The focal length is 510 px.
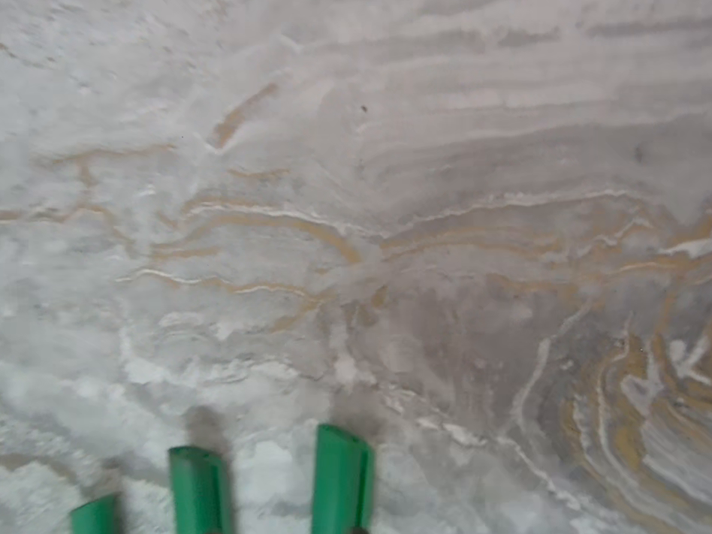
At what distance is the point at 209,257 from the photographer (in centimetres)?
13.9

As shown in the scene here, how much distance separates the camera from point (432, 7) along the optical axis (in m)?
0.134

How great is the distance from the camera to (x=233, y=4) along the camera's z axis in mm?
140

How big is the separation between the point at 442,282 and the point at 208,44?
0.091 metres

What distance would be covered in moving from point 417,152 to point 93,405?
116 millimetres

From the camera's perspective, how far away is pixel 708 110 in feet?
0.416

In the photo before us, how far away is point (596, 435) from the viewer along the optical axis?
12.7 cm

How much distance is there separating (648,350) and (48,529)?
0.171 m

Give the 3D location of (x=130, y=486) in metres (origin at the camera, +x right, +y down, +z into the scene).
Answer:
(-0.067, 0.061, 0.139)

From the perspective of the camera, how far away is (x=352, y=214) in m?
0.135

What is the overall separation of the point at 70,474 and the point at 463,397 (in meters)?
0.117

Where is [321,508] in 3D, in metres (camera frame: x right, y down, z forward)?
(-0.010, 0.057, 0.125)

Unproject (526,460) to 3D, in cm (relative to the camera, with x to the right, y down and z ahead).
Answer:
(3.9, 4.4, 12.8)

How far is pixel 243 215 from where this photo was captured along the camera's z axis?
0.453 feet

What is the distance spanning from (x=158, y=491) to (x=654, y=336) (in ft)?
0.436

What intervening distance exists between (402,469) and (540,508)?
0.033 meters

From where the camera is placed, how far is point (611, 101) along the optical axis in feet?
0.423

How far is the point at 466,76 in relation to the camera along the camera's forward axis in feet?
0.436
